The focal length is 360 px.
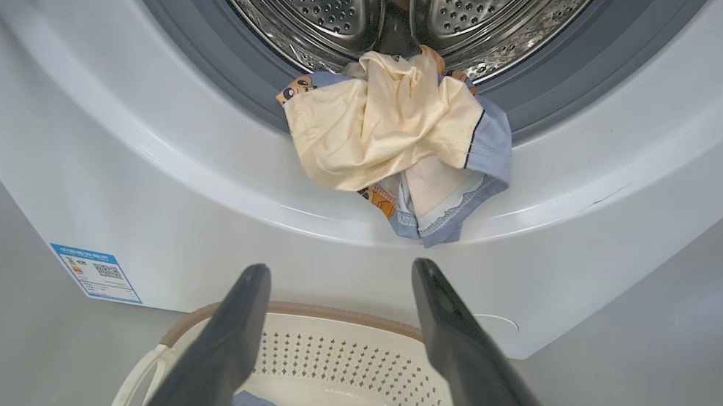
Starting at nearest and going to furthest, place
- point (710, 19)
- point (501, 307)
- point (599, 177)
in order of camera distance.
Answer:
point (710, 19), point (599, 177), point (501, 307)

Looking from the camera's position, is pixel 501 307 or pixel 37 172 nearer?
pixel 37 172

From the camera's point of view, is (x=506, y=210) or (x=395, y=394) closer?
(x=506, y=210)

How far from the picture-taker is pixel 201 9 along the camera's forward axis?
0.20 meters

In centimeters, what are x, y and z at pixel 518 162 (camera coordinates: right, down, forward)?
(11.5, -2.9, 26.6)

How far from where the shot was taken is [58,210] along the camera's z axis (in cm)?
28.9

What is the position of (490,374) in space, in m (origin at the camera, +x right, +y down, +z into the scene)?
(0.023, 0.032, 0.065)

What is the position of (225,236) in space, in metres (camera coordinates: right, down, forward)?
(-0.120, 0.030, 0.311)

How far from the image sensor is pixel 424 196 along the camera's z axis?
0.836 feet

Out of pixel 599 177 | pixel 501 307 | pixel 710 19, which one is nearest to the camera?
pixel 710 19

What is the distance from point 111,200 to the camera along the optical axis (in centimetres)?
27.9

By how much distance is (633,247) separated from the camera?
303 mm

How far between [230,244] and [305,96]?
0.534 ft

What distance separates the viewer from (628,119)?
235 millimetres

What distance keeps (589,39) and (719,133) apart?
4.02 inches

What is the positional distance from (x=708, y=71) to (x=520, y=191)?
131 mm

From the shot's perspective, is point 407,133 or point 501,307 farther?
point 501,307

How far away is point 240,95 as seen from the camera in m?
0.23

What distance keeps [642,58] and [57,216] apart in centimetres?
44.6

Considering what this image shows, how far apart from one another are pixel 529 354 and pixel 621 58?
413mm

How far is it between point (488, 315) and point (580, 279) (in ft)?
0.34

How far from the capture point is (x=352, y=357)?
39.3cm

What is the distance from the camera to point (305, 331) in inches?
14.41
